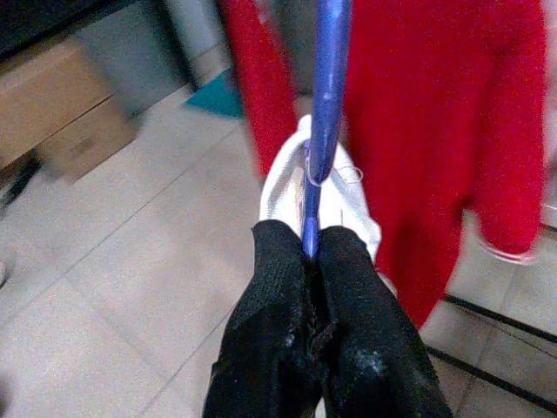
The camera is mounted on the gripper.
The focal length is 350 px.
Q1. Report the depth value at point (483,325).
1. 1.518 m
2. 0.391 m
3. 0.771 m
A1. 3

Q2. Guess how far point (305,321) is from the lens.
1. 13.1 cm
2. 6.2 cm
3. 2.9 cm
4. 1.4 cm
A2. 2

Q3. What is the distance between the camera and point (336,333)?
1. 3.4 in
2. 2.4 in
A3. 2

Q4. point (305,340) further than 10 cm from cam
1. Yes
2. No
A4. 2

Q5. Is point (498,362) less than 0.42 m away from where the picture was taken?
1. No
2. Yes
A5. 1

